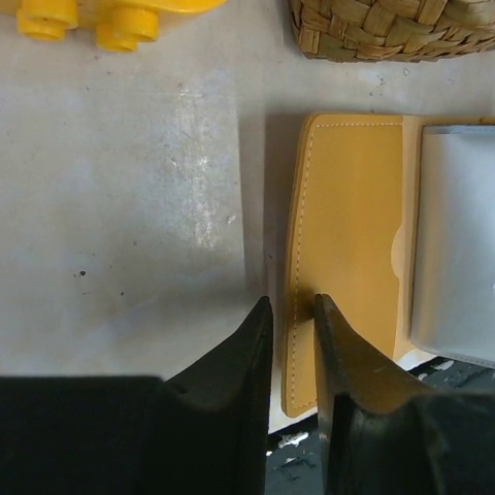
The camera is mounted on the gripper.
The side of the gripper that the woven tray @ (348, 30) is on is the right.
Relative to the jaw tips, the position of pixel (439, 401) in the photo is lower.
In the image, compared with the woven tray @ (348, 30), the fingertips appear lower.
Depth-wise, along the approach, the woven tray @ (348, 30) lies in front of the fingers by 4 cm.
